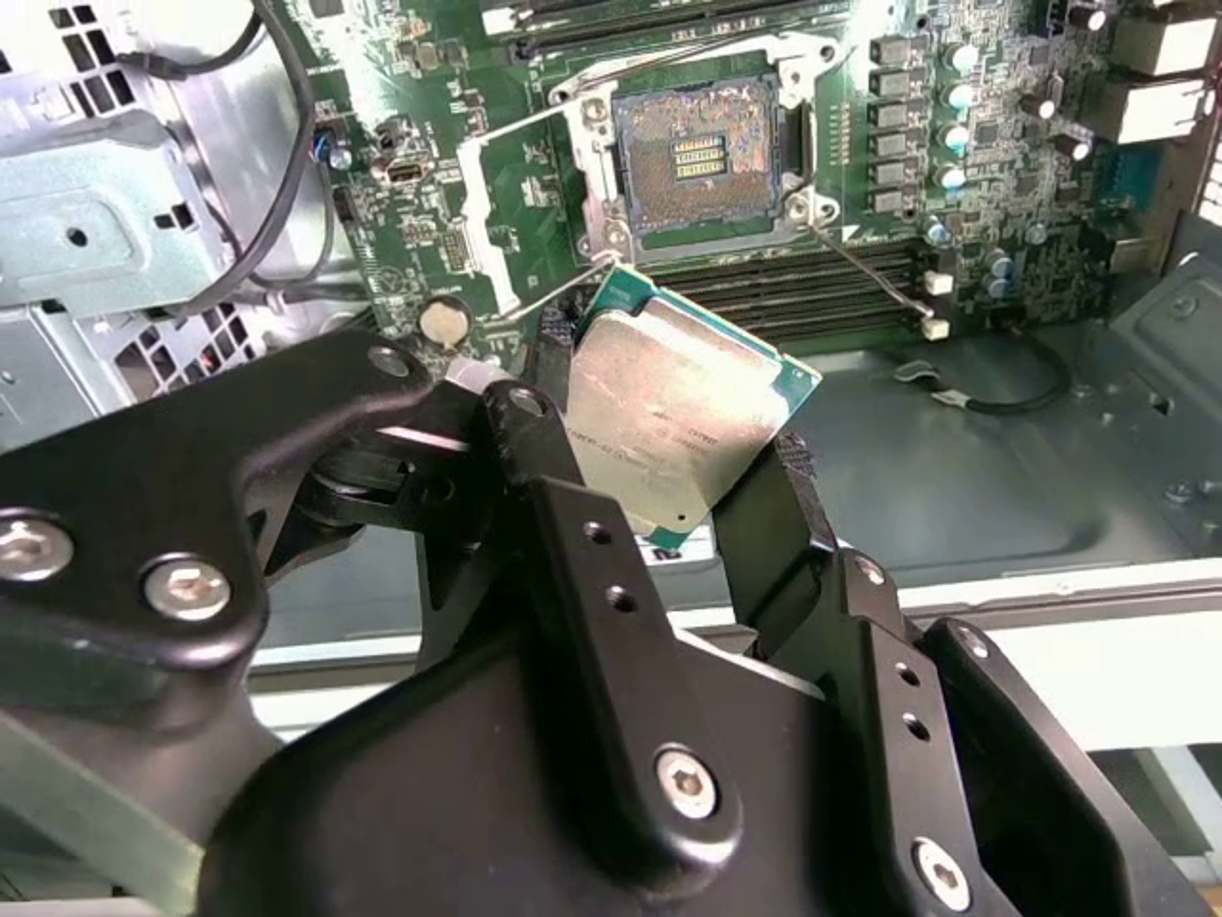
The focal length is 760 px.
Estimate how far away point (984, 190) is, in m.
0.29
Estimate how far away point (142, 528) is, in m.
0.07
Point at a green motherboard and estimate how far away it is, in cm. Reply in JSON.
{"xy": [499, 287], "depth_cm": 31.7}
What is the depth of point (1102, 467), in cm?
24.8
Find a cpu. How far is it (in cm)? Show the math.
Pixel: (678, 392)
Opposite edges: (572, 364), (747, 464)
Size in the image = sqrt((747 - 572)^2 + (464 - 364)^2) = 202 px
Real size: about 3.9 cm
Distance from the camera = focal length * real size / size in the image = 760 * 3.9 / 202 = 14.7 cm
